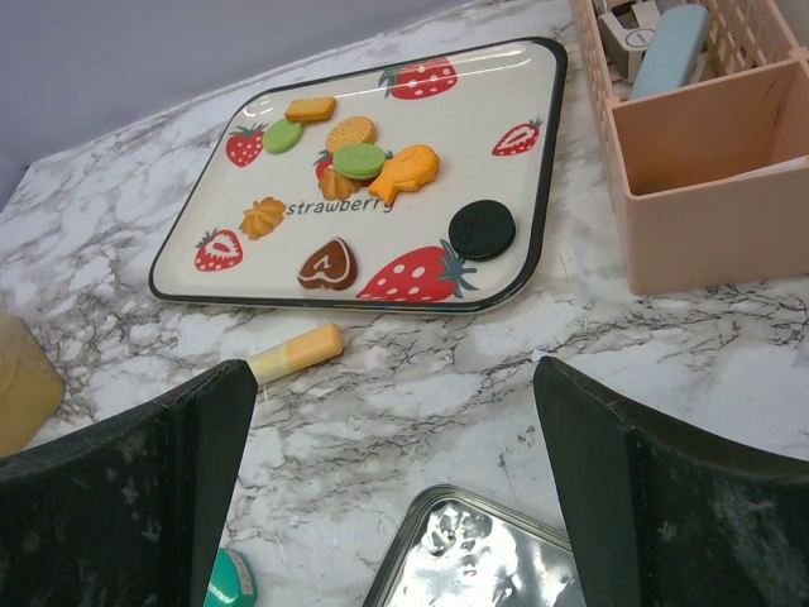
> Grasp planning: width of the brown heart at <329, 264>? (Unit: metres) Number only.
0.044
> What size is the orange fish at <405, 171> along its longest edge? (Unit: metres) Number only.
0.062
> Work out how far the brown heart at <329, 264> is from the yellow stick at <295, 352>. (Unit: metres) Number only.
0.074
